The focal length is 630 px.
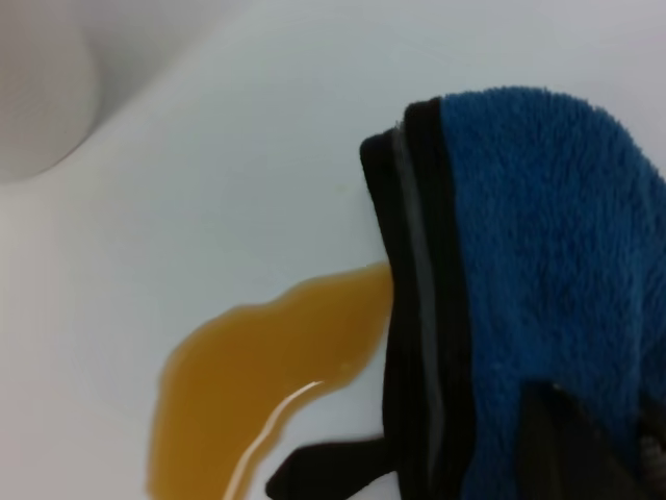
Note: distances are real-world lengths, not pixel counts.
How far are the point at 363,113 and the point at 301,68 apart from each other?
2.5 cm

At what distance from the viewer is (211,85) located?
19.7cm

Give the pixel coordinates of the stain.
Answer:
(271, 375)

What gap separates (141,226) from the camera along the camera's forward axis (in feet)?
0.615

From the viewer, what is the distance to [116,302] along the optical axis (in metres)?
0.182

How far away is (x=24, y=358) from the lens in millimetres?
180

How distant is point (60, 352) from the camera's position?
180 mm

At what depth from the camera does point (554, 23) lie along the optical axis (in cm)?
19.9

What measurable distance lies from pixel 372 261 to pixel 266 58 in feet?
0.239

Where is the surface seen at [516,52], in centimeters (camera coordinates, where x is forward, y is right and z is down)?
(19.6, 5.8, -6.2)

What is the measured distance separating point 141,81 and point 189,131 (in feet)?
0.076

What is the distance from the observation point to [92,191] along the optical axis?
19.0 centimetres

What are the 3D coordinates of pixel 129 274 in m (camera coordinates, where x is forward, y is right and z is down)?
(0.184, -0.057, 0.006)

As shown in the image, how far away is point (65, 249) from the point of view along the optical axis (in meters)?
0.186

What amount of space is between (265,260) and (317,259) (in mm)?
15
